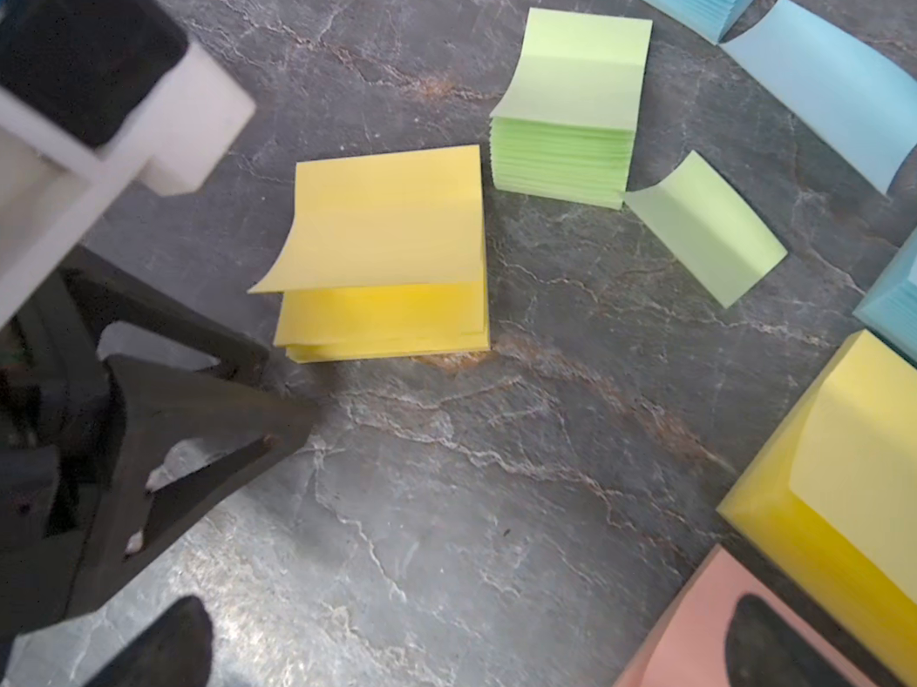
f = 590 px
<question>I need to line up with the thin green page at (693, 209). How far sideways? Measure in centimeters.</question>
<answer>right 8.8cm</answer>
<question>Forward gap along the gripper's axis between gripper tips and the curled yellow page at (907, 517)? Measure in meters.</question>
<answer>0.069m</answer>
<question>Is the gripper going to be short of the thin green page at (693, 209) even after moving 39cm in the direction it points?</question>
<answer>no</answer>
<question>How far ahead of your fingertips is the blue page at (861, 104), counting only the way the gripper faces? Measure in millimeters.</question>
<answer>175mm</answer>
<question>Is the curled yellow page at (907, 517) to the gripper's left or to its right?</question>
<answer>right</answer>
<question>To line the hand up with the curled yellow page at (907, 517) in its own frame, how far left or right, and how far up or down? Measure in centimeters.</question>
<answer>right 13.2cm and down 4.5cm</answer>
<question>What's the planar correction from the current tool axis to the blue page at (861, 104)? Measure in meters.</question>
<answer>right 0.153m and up 0.050m</answer>
